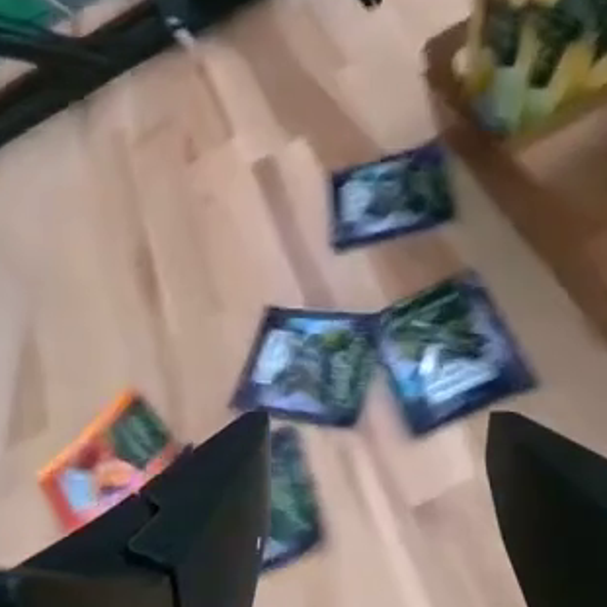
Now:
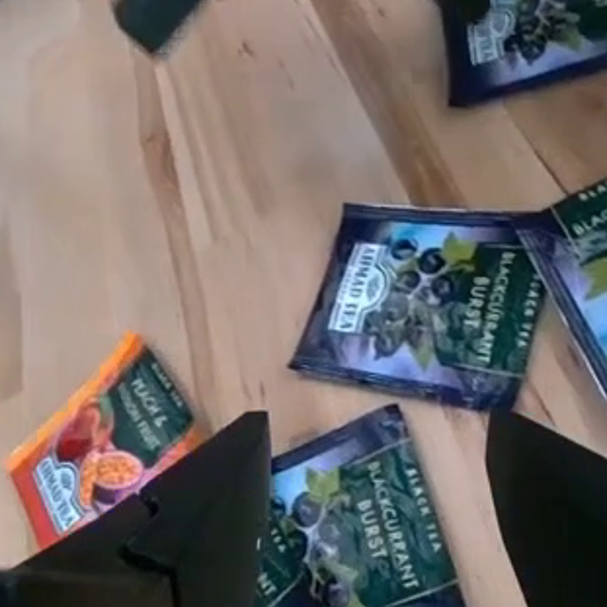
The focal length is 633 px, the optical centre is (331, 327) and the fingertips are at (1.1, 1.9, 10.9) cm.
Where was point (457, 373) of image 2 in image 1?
[325, 405]
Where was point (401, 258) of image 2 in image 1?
[297, 339]
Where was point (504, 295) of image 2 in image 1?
[353, 361]
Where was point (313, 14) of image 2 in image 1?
[252, 178]
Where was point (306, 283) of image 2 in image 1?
[240, 355]
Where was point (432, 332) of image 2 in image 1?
[313, 382]
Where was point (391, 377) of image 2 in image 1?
[288, 409]
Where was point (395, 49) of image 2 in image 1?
[303, 207]
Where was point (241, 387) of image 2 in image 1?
[198, 420]
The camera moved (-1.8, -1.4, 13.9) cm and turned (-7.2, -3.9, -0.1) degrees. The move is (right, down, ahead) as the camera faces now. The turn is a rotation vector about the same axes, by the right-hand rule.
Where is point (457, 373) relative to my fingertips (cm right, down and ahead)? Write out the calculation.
Same point in image 1: (325, 405)
Lens distortion: small
With the camera's turn undone = (325, 405) rotated by (7.2, 3.9, 0.1) degrees = (368, 325)
Disparity in x = 368 − 457 = -89 px
Pixels from centre = 368 − 331 = 37 px
Depth = (focal length × move right − pixels from centre × move ahead) ÷ disparity = (633 × (-1.8) − 37 × 13.9) ÷ (-89) = (-1139.4 − 514.3) ÷ (-89) = -1653.7 ÷ (-89) = 18.6 cm
Right of the camera = (x − centre x) × depth ÷ focal length = (457 − 331) × 18.6 ÷ 633 = 3.7 cm
Down from the camera = (y − centre y) × depth ÷ focal length = (373 − 327) × 18.6 ÷ 633 = 1.4 cm
From the fingertips = (right, down, depth) − fingertips = (3.7, 1.4, 18.6) − (1.1, 1.9, 10.9) = (2.6, -0.5, 7.7) cm
Between the fingers? no
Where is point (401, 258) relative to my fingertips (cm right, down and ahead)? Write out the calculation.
Same point in image 1: (297, 339)
Lens distortion: small
With the camera's turn undone = (297, 339) rotated by (7.2, 3.9, 0.1) degrees = (340, 259)
Disparity in x = 340 − 401 = -61 px
Pixels from centre = 340 − 331 = 9 px
Depth = (focal length × move right − pixels from centre × move ahead) ÷ disparity = (633 × (-1.8) − 9 × 13.9) ÷ (-61) = (-1139.4 − 125.1) ÷ (-61) = -1264.5 ÷ (-61) = 20.7 cm
Right of the camera = (x − centre x) × depth ÷ focal length = (401 − 331) × 20.7 ÷ 633 = 2.3 cm
Down from the camera = (y − centre y) × depth ÷ focal length = (258 − 327) × 20.7 ÷ 633 = -2.3 cm
From the fingertips = (right, down, depth) − fingertips = (2.3, -2.3, 20.7) − (1.1, 1.9, 10.9) = (1.2, -4.2, 9.8) cm
Between the fingers? no
